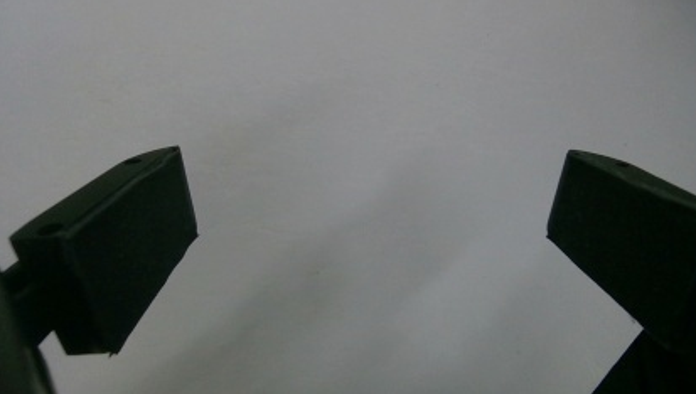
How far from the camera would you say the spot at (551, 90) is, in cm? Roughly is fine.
21 centimeters
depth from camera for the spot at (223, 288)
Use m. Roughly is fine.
0.15 meters
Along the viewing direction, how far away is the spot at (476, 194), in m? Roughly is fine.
0.18 meters
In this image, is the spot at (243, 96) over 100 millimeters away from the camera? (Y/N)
Y
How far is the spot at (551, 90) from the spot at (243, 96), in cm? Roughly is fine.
17 centimeters
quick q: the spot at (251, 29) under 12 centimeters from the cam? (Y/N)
N
